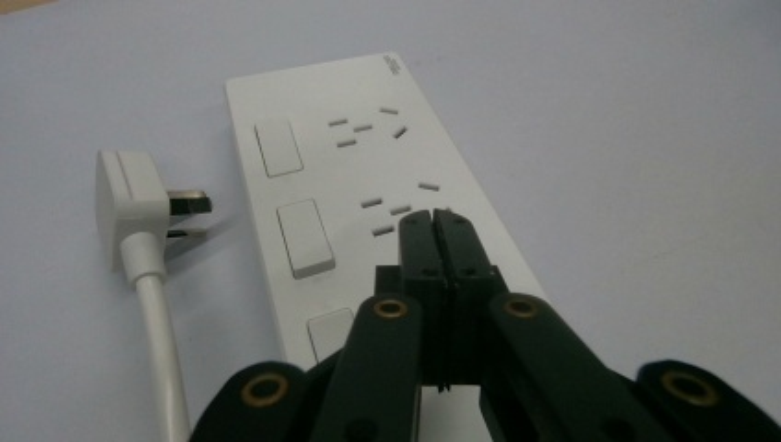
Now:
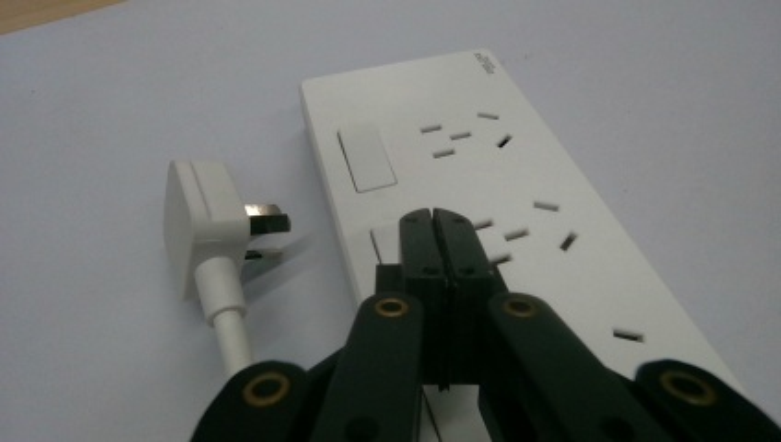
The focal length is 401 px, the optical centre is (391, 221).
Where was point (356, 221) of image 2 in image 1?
[265, 202]
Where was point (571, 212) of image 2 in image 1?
[450, 192]
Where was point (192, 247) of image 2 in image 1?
[116, 223]
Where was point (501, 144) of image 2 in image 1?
[398, 135]
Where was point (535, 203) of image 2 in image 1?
[419, 184]
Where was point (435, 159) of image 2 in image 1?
[339, 148]
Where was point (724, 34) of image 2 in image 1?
[609, 42]
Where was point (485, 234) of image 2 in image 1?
[373, 211]
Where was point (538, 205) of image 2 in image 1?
[422, 186]
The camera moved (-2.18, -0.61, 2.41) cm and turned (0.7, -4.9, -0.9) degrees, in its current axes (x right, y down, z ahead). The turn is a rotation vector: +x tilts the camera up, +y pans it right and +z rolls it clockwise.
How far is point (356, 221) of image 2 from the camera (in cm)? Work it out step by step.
Match in image 1: (265, 202)
Lens distortion: small
With the camera's turn undone = (265, 202) rotated by (-0.7, 4.9, 0.9) degrees = (302, 206)
Parallax in x = 302 - 356 = -54 px
Pixels from centre = 302 - 391 = -89 px
Depth = (focal length * move right - pixels from centre * move ahead) / parallax = (401 * (-2.18) - (-89) * 2.41) / (-54) = (-874.18 - (-214.49)) / (-54) = -659.69 / (-54) = 12.2 cm
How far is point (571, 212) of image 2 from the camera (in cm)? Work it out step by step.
Match in image 1: (450, 192)
Lens distortion: small
With the camera's turn undone = (450, 192) rotated by (-0.7, 4.9, 0.9) degrees = (486, 198)
Parallax in x = 486 - 571 = -85 px
Pixels from centre = 486 - 391 = 95 px
Depth = (focal length * move right - pixels from centre * move ahead) / parallax = (401 * (-2.18) - 95 * 2.41) / (-85) = (-874.18 - 228.95) / (-85) = -1103.13 / (-85) = 13.0 cm
